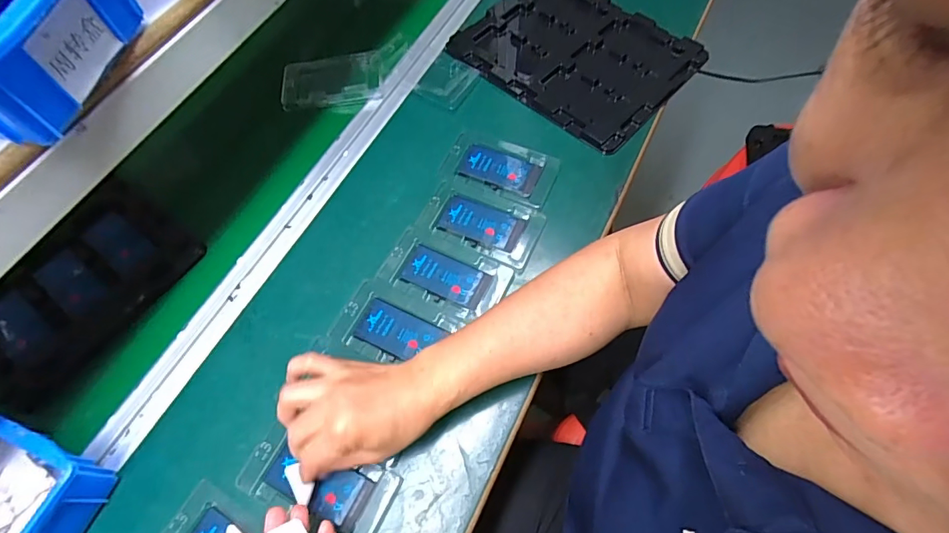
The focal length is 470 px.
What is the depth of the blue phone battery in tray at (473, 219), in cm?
51.7
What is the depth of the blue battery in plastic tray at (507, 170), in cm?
54.9
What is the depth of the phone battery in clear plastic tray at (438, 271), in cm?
49.0
